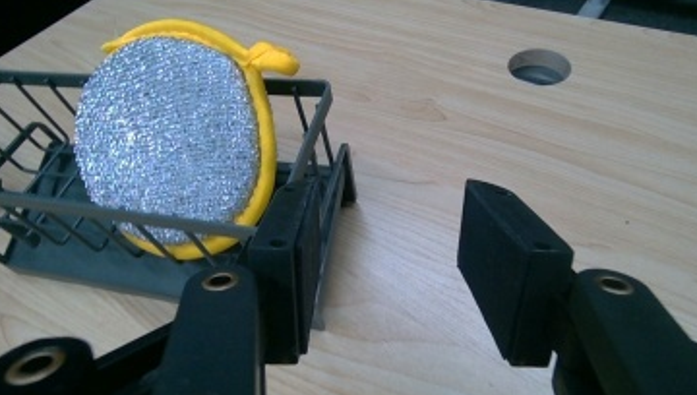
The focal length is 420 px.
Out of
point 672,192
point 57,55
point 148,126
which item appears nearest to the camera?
point 148,126

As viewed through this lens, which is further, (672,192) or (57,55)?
(57,55)

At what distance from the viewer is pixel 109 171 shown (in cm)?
21.4

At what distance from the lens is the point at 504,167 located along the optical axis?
11.46 inches

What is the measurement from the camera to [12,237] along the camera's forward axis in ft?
0.96

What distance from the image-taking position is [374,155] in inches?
12.42

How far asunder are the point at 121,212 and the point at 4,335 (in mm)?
171

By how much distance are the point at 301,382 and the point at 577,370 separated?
0.602ft

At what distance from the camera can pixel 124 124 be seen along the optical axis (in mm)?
209

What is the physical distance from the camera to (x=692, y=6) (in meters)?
1.35

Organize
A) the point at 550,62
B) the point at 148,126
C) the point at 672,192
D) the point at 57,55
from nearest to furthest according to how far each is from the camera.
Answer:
the point at 148,126
the point at 672,192
the point at 550,62
the point at 57,55

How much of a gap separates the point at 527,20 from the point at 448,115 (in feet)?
0.48

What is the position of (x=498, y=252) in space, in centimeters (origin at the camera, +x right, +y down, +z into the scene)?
(3.0, 1.1, 8.3)

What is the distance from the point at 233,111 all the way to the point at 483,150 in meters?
0.18

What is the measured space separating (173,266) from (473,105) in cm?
24.8

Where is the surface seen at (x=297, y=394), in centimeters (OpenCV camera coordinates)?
(-2.7, 10.4, 22.2)

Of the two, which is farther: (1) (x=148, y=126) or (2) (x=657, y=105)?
(2) (x=657, y=105)

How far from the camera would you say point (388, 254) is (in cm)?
26.3

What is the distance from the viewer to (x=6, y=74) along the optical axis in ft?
0.87

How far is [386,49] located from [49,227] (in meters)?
0.31

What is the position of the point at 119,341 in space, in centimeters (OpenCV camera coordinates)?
(-13.9, 8.8, 25.7)

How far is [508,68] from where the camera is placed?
35.2 cm
